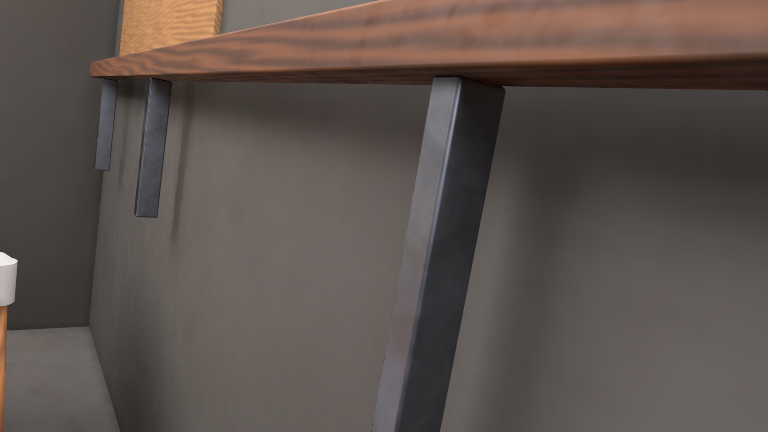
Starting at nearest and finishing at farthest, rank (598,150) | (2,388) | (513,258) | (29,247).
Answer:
1. (598,150)
2. (513,258)
3. (2,388)
4. (29,247)

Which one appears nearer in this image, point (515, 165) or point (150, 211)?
point (515, 165)

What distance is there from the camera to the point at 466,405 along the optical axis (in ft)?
1.92

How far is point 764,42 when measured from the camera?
0.26 metres

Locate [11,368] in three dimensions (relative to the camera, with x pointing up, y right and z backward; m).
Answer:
(-0.690, -1.685, -2.455)

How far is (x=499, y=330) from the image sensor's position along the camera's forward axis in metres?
0.55

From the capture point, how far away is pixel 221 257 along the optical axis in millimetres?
1267

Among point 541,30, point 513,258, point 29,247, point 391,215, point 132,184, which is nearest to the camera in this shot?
point 541,30

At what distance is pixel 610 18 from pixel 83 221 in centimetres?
311.9

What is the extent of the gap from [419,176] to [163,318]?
4.666 feet

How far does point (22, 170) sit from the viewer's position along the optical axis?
106.63 inches

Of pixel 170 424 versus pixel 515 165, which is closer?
pixel 515 165

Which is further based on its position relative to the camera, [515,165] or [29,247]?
[29,247]

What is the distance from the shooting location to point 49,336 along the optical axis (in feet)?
9.28

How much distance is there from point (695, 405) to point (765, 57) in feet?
0.85

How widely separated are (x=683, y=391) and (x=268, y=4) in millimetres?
1023

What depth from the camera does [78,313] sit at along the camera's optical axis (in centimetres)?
298.6

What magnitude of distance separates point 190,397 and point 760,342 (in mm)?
1338

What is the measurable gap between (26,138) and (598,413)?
9.899ft

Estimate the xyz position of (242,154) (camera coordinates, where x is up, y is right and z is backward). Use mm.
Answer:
(135, -311, -1193)

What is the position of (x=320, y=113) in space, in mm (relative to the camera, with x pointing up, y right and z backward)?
(171, -106, -903)

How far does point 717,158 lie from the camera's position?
393mm

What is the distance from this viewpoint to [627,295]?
443mm
